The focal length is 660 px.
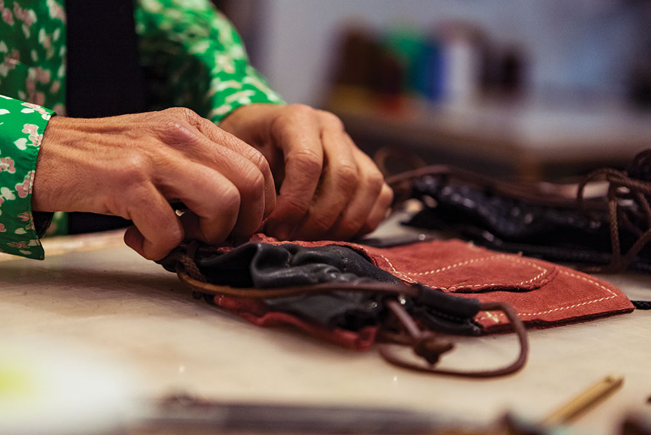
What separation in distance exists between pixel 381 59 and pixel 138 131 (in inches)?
91.7

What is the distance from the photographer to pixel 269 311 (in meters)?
0.44

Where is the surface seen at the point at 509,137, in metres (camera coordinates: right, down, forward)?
(0.57, -0.25, 2.06)

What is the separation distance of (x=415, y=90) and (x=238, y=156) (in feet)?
7.92

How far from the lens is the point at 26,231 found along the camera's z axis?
1.69 feet

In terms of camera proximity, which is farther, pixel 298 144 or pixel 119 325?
pixel 298 144

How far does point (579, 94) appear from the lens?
3455 millimetres

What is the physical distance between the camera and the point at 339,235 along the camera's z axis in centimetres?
67

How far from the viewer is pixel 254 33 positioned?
8.77ft

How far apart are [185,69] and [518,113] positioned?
1.77m

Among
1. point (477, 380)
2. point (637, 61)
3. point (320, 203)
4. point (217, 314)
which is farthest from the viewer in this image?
point (637, 61)

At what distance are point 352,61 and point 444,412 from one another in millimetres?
2551

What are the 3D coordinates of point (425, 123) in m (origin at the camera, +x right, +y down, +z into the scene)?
(0.35, -0.33, 2.35)

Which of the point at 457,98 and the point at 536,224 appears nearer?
the point at 536,224

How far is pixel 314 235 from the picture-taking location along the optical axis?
2.12 feet

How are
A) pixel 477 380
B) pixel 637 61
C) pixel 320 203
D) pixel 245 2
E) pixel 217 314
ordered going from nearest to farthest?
pixel 477 380 < pixel 217 314 < pixel 320 203 < pixel 245 2 < pixel 637 61

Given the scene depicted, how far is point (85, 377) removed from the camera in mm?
361

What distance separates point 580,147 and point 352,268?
196cm

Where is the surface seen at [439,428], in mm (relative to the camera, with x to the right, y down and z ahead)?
(54, 99, 312)

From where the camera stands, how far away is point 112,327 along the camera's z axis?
435 mm

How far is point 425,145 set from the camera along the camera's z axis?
2.38 metres

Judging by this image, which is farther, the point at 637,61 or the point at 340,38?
the point at 637,61

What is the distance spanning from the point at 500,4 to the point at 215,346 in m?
3.08
